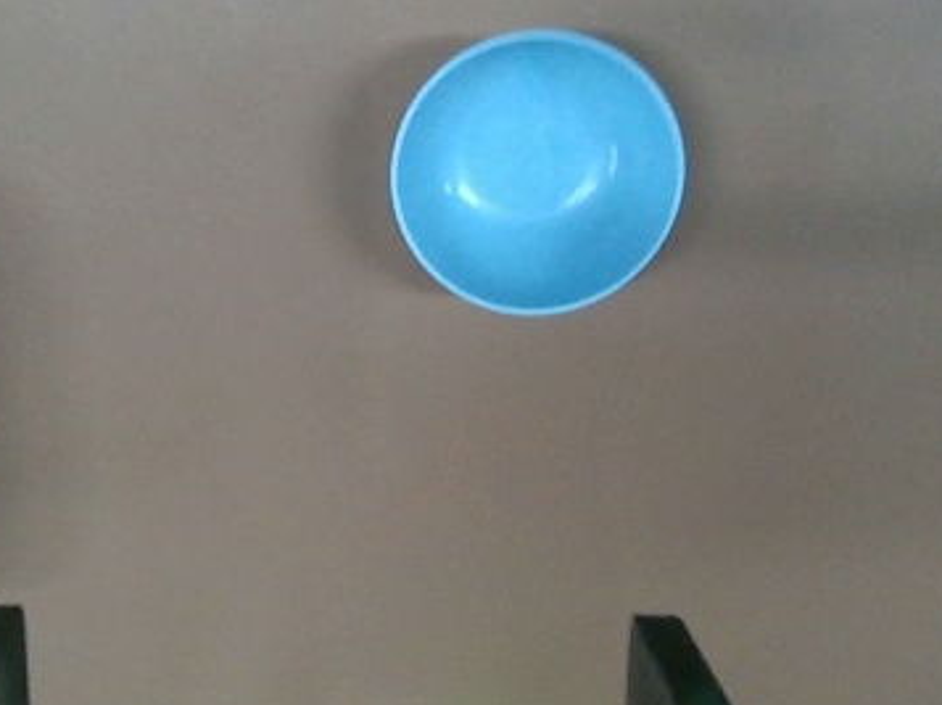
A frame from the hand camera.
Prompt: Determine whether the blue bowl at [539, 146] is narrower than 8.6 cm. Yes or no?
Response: no

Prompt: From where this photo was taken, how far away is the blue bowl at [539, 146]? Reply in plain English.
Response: The blue bowl at [539, 146] lies at roughly 51.5 cm from the camera.

